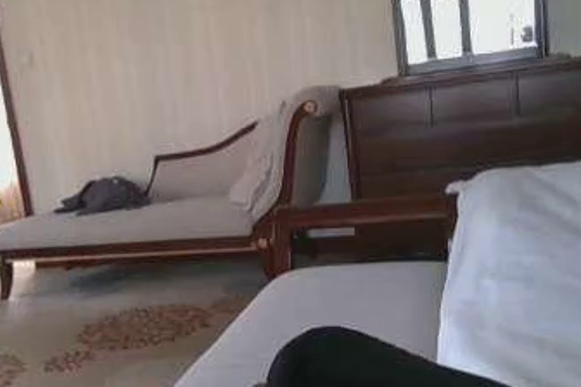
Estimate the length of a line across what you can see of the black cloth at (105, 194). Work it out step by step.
Physical span ≈ 45.6 cm
Opposite edges: (65, 200), (142, 190)
Apparent span = √((142 - 65)² + (200 - 190)²) = 78 px
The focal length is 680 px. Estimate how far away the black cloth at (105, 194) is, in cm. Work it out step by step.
Distance from the camera = focal length × physical span / apparent span = 680 × 45.6 / 78 = 397.5 cm
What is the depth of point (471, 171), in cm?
300.0
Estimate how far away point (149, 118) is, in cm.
394.1
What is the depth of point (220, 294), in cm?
320.4
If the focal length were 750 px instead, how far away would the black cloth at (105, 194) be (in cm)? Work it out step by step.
Distance from the camera = focal length × physical span / apparent span = 750 × 45.6 / 78 = 438.5 cm
